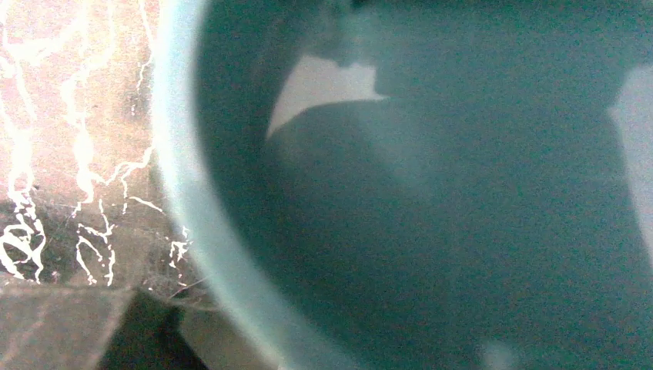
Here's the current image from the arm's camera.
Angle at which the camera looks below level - 70°
